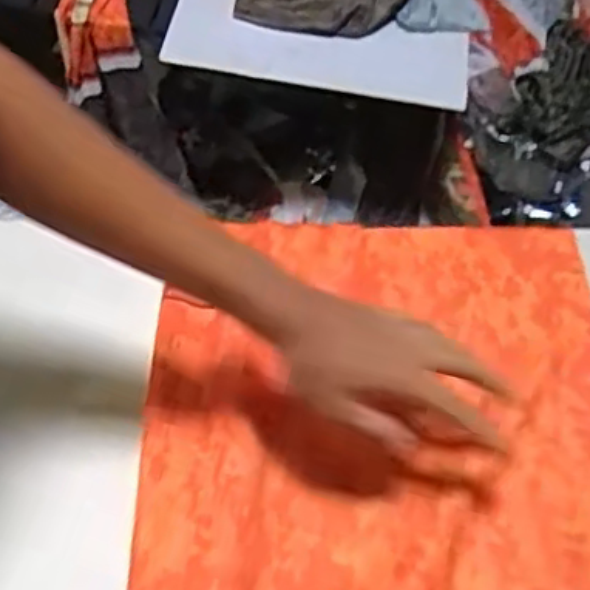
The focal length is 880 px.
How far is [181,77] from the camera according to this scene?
1690mm

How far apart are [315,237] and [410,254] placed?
0.076 meters

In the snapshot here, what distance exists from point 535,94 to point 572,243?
1.006 m

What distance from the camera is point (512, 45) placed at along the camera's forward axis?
1672mm

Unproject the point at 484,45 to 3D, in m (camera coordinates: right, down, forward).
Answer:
(0.366, -0.482, 1.656)

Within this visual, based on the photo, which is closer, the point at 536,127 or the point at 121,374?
the point at 121,374

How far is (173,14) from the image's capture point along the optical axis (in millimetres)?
1242

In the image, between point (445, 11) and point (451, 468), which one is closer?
point (451, 468)

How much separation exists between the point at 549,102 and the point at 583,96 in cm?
7.5

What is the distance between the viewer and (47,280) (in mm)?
678

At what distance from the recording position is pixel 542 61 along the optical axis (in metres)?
1.661

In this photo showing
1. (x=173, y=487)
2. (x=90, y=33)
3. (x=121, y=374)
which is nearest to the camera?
(x=173, y=487)

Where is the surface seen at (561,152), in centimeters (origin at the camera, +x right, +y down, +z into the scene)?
(49.8, -26.9, 163.2)

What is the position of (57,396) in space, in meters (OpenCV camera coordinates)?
(-0.168, 0.069, 0.640)

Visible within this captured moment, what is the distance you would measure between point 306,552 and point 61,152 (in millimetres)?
305

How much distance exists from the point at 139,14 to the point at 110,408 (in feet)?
2.631

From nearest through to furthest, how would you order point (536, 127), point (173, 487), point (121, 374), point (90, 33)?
point (173, 487)
point (121, 374)
point (90, 33)
point (536, 127)

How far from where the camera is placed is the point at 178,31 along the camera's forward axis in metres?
1.208

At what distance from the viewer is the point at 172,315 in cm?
65.1

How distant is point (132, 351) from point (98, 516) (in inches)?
5.30

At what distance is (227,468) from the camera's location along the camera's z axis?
57.5 centimetres

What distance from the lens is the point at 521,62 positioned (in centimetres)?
165.4

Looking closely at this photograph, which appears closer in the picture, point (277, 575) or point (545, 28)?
point (277, 575)
